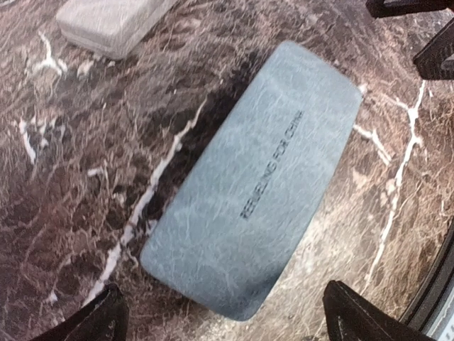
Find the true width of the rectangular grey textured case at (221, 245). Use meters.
0.063 meters
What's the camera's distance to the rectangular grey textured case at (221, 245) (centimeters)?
11.0 centimeters
